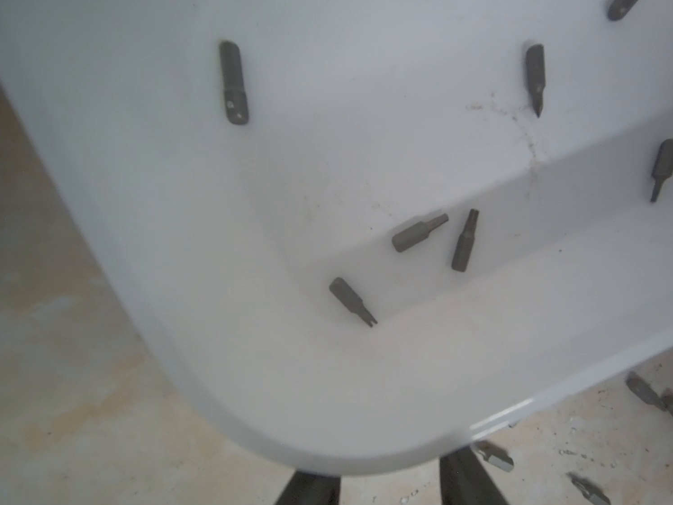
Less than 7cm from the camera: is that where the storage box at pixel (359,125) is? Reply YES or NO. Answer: NO.
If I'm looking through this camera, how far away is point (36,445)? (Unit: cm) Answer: Roughly 14.1cm.
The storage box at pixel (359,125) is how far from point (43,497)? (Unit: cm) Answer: Roughly 19.9cm.
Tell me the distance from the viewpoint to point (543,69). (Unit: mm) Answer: Roughly 113mm.
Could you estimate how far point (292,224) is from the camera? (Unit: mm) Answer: Roughly 125mm.
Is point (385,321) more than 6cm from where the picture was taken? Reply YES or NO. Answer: YES.
